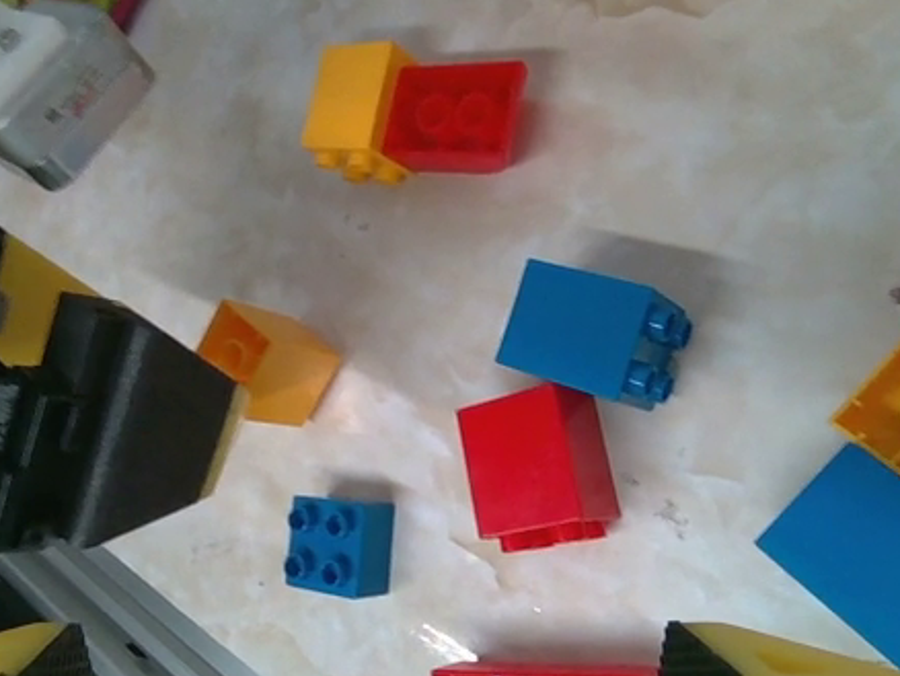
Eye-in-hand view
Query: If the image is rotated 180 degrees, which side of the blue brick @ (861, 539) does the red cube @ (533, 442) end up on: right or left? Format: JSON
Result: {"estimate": "right"}
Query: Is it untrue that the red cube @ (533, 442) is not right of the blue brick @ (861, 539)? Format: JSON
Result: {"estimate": "no"}
